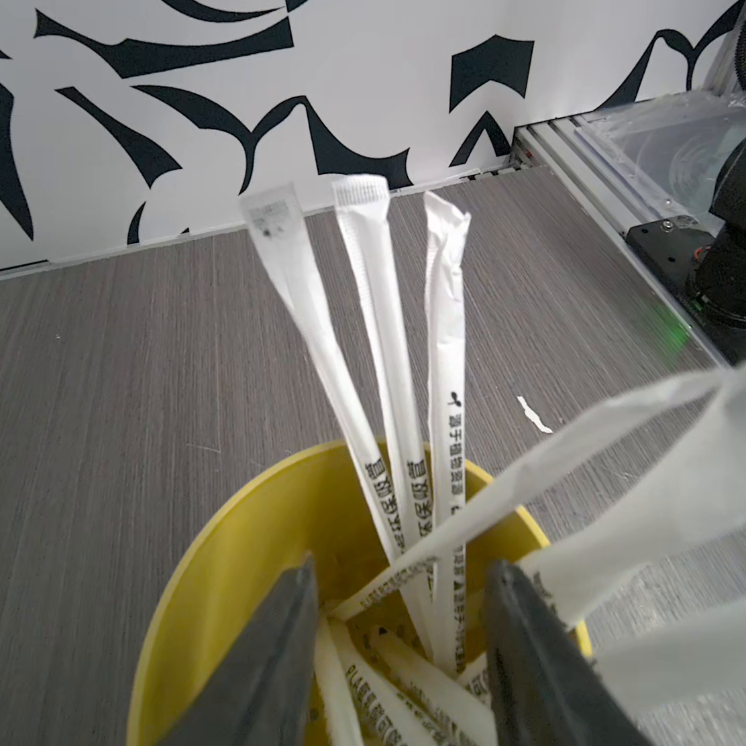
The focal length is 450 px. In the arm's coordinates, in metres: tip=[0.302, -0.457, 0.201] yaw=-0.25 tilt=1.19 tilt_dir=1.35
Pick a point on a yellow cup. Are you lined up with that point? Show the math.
Yellow cup: pixel (297, 512)
Spot straight below the gripper: (424, 690)
Error right in the picture: about -0.038 m
Error up in the picture: about 0.037 m
Picture right, in the arm's axes = (cos(yaw), sin(yaw)) = (cos(-0.25), sin(-0.25)) = (0.969, -0.247)
Picture up, in the arm's axes = (-sin(yaw), cos(yaw)) = (0.247, 0.969)
Move = error right * picture right + error up * picture up = -0.038 * (0.969, -0.247) + 0.037 * (0.247, 0.969) = (-0.028, 0.045) m
Target = tip + move = (0.302, -0.457) + (-0.028, 0.045) = (0.274, -0.412) m
Distance to move = sqrt((-0.028)^2 + 0.045^2) = 0.053 m
Lined up (within 0.02 m)? 0.053 >= 0.02, so no
